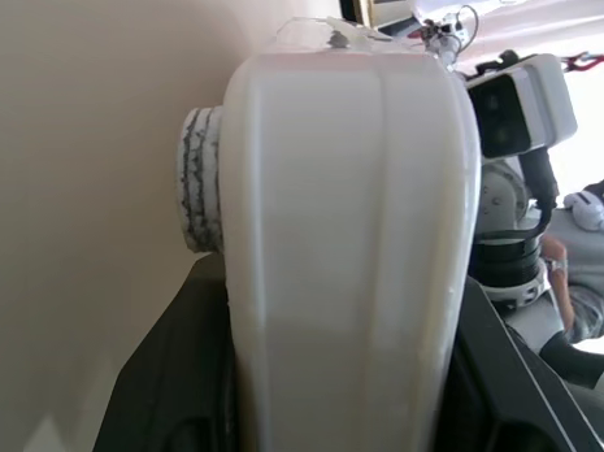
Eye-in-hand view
The camera depth at the point at <495, 179> is 280mm.
Looking at the point at <491, 172> and the point at <283, 407>, the one further back is the point at <491, 172>.
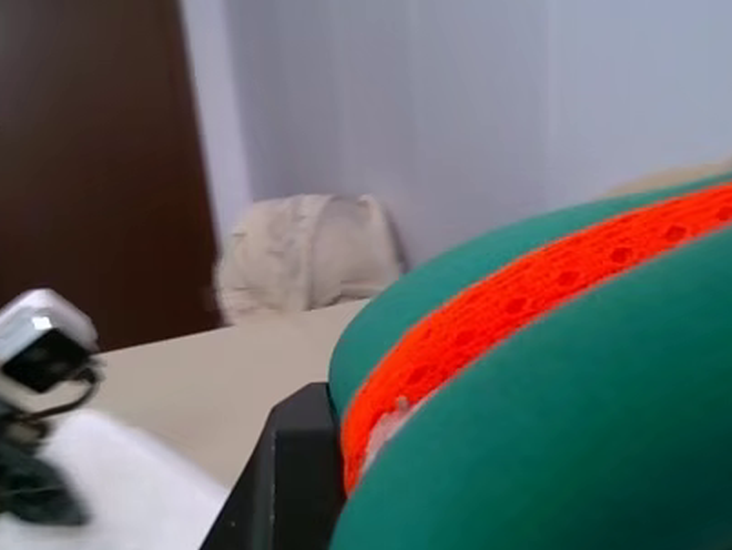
The camera depth at the point at <425, 512> is 52mm.
Looking at the point at <461, 325> and the point at <423, 274>, the one further back is the point at <423, 274>.
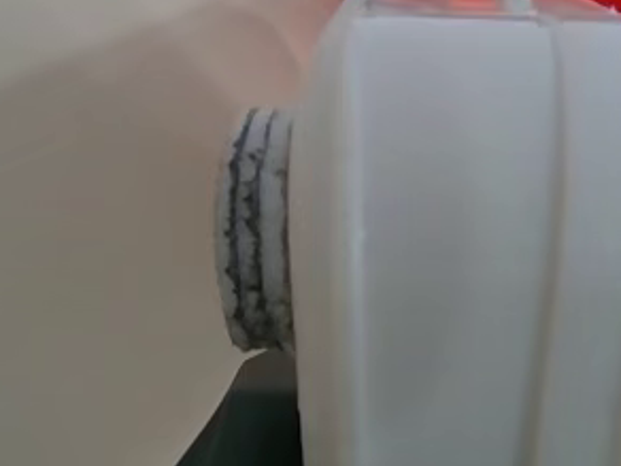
The camera depth at the point at <428, 64> is 62mm.
